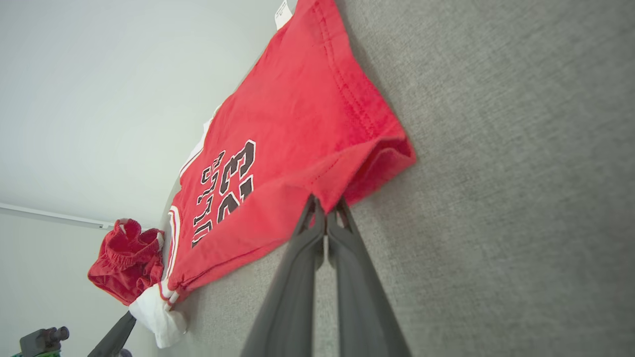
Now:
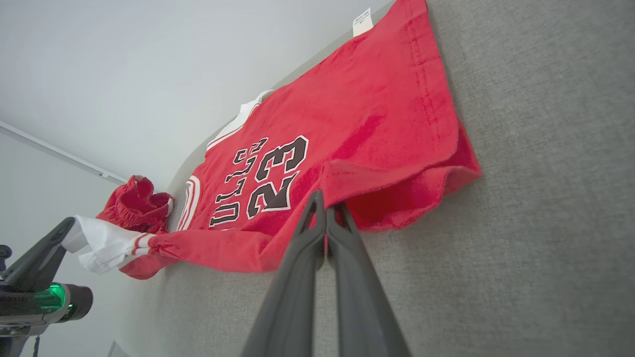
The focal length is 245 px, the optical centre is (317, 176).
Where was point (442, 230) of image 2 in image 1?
[369, 198]
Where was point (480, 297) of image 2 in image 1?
[410, 254]
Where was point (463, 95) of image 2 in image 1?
[369, 60]
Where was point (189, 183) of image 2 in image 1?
[170, 214]
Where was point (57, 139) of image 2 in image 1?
[49, 204]
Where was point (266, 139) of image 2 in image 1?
[223, 152]
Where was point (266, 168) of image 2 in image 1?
[226, 180]
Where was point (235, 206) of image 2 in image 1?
[208, 224]
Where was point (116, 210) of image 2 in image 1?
[107, 257]
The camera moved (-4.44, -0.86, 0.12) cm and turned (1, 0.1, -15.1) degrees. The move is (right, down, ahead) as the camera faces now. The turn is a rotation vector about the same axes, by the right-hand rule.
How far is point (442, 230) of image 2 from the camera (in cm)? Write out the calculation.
In image 1: (369, 198)
Lens distortion: small
With the camera's turn undone = (369, 198) rotated by (-1, -0.1, 15.1) degrees = (361, 215)
Parallax in x = 361 - 442 = -81 px
Pixels from centre = 361 - 317 = 44 px
Depth = (focal length × move right - pixels from centre × move ahead) / parallax = (245 × (-4.44) - 44 × 0.12) / (-81) = (-1087.8 - 5.28) / (-81) = -1093.08 / (-81) = 13.5 cm
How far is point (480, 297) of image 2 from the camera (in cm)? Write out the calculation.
In image 1: (410, 254)
Lens distortion: small
With the camera's turn undone = (410, 254) rotated by (-1, -0.1, 15.1) degrees = (386, 280)
Parallax in x = 386 - 480 = -94 px
Pixels from centre = 386 - 317 = 69 px
Depth = (focal length × move right - pixels from centre × move ahead) / parallax = (245 × (-4.44) - 69 × 0.12) / (-94) = (-1087.8 - 8.28) / (-94) = -1096.08 / (-94) = 11.7 cm
